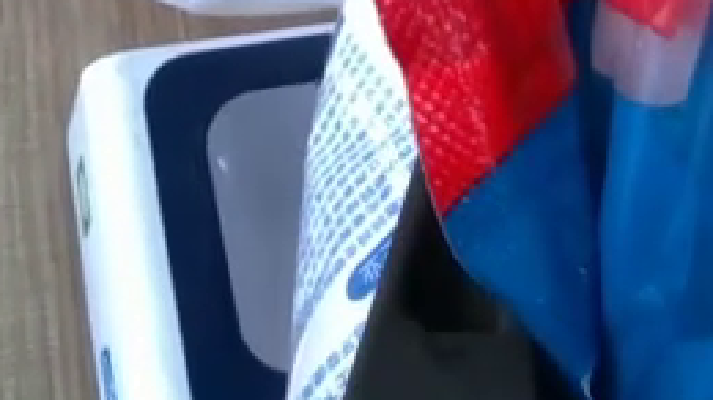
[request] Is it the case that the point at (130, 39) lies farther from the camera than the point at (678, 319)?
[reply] yes
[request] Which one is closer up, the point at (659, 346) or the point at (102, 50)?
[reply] point at (659, 346)
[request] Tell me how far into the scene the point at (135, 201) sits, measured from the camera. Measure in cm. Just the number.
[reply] 19.8
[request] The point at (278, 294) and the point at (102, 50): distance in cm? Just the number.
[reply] 9.5
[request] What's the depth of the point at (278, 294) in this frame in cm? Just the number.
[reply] 19.9
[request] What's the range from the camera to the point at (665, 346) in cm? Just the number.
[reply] 6.6
